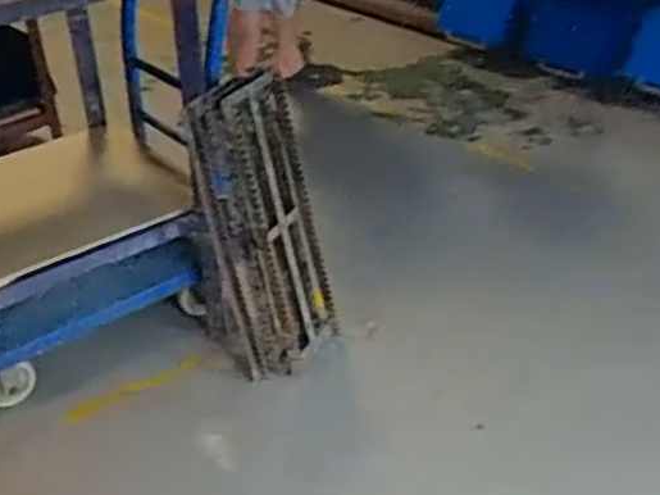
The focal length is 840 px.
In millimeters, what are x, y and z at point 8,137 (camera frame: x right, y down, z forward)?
(-1027, -350, 2646)

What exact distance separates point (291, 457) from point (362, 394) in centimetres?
20.8

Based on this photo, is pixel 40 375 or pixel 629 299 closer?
pixel 40 375

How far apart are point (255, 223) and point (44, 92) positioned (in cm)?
112.9

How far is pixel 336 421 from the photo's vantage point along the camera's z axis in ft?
6.094

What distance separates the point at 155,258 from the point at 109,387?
1.066 ft

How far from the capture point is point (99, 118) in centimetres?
213.0

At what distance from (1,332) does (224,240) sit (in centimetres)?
46.2

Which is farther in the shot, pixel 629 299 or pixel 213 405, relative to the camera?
pixel 629 299

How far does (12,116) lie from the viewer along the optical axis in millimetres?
2557

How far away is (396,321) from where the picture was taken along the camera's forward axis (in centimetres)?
195.9

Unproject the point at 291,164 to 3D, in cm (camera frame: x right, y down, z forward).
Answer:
(-8.1, -17.3, 176.5)

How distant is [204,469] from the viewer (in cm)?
182.5

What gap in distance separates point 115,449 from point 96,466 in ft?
0.208

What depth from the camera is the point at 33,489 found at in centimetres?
178.5

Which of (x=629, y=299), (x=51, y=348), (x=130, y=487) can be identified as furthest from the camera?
(x=629, y=299)

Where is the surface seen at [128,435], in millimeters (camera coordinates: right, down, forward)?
(-430, 402, 1785)

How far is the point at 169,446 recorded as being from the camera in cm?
180.2

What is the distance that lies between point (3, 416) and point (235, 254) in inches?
23.48

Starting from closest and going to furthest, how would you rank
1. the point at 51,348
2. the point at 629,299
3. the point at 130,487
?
1. the point at 51,348
2. the point at 130,487
3. the point at 629,299

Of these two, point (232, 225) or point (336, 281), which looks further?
point (336, 281)

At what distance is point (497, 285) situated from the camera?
2.087m

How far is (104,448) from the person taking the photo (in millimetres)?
1788
